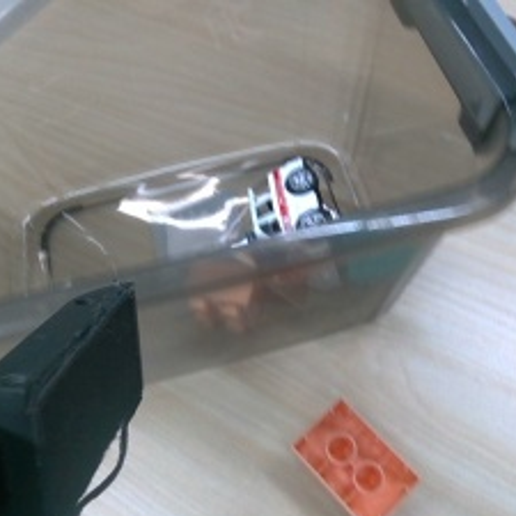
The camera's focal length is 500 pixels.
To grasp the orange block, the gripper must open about 3 cm.
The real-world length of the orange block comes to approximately 5 cm.
